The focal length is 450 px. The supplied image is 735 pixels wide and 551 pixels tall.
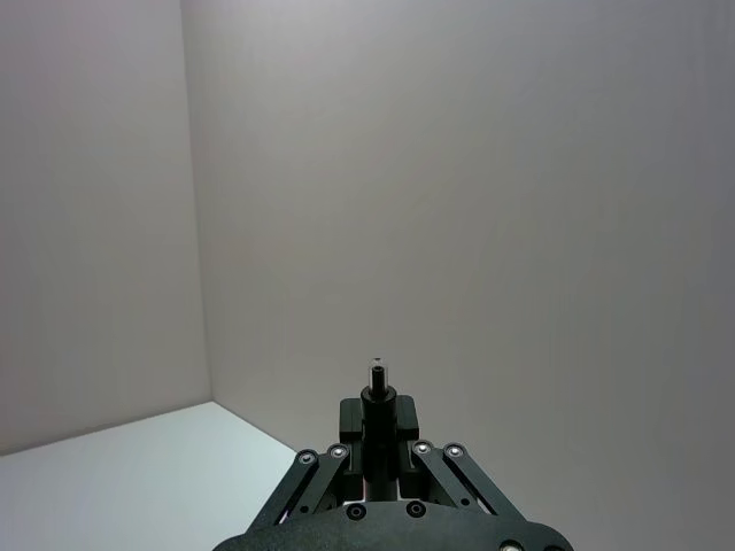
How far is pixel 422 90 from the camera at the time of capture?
1.407 ft

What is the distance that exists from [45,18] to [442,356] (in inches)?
28.18

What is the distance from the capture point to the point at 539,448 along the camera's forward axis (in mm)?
381

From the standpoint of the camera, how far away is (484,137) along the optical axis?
389mm

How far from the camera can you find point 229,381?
0.82 meters

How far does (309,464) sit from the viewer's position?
0.13 m

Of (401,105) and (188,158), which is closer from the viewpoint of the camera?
(401,105)

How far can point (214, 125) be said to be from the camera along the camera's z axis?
2.459 feet

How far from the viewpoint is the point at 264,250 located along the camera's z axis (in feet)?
2.20

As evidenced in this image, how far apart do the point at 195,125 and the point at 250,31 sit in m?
0.24

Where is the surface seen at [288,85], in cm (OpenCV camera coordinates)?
(-9.7, -24.4, 57.8)

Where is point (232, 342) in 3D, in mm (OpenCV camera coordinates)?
(-232, 117, 792)

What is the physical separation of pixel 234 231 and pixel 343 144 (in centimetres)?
29.9

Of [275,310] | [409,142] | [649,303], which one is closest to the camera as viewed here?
[649,303]

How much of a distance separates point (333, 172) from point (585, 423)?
36.6 centimetres

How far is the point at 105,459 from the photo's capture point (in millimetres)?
647

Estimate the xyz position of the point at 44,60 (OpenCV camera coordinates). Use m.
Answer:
(-0.458, -0.308, 0.640)

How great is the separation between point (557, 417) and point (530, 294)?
0.334 feet

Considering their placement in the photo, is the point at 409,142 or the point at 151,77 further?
the point at 151,77

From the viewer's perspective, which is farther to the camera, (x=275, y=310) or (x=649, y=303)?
(x=275, y=310)

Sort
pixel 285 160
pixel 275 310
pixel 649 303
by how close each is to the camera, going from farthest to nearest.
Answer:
pixel 275 310
pixel 285 160
pixel 649 303

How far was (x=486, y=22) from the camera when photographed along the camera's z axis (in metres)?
0.37

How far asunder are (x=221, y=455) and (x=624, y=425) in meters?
0.53
